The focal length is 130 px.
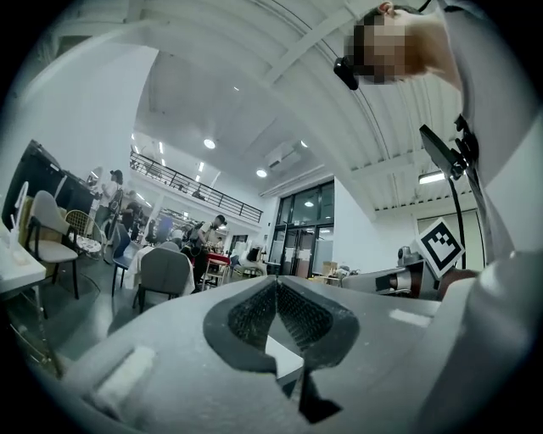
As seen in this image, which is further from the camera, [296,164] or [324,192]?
[296,164]

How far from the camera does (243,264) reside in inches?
209.59

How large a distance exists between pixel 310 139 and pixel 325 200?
13.714 ft

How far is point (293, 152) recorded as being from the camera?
16.743 feet

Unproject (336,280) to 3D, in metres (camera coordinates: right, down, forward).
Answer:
(1.622, 1.768, 2.885)

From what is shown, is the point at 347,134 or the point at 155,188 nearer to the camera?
the point at 347,134

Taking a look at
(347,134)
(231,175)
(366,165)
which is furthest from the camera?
(231,175)

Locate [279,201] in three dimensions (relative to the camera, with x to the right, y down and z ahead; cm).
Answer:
(34.8, -64.8, 723.9)

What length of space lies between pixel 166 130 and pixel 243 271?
7922 millimetres

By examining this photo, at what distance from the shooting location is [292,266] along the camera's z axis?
5.019m

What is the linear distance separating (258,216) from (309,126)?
259.64 inches

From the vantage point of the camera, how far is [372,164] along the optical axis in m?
1.718

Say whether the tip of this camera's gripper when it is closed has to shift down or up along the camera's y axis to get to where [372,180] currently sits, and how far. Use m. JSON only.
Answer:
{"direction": "up", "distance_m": 0.668}

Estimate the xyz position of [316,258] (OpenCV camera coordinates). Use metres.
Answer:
(1.617, 1.730, 4.486)

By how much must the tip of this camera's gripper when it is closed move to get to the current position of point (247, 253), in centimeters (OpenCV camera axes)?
(-133.9, 201.1, 618.9)

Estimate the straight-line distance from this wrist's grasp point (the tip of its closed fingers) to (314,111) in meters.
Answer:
1.744

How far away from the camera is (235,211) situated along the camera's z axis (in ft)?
22.636

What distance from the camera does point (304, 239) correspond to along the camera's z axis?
205.36 inches

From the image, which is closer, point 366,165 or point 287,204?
point 366,165

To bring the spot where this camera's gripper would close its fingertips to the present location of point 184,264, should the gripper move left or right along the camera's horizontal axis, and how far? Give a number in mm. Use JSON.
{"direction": "left", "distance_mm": 792}

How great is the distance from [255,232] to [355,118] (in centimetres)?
684.8

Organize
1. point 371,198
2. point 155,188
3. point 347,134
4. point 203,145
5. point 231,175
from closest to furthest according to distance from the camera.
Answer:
point 347,134, point 371,198, point 155,188, point 203,145, point 231,175

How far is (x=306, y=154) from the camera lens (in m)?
5.529

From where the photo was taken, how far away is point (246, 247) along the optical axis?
704.9 centimetres

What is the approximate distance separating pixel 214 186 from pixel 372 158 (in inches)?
277.36

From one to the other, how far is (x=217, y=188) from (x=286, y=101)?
21.626 ft

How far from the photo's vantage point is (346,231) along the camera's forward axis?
3.621 metres
